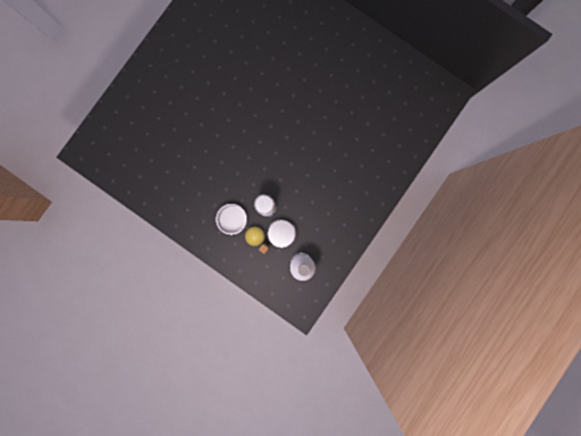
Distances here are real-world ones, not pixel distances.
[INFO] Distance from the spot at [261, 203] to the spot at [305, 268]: 0.207 m
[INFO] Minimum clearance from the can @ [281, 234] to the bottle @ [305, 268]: 0.033 m
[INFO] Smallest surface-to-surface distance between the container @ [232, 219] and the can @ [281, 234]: 0.066 m
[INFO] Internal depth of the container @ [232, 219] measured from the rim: 0.040 m
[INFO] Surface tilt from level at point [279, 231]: 0°
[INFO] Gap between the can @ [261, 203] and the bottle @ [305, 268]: 0.138 m
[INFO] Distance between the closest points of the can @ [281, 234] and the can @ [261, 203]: 0.020 m
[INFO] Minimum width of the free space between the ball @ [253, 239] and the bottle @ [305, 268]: 0.100 m
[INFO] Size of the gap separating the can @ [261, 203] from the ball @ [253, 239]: 0.038 m
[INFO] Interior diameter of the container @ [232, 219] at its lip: 0.083 m
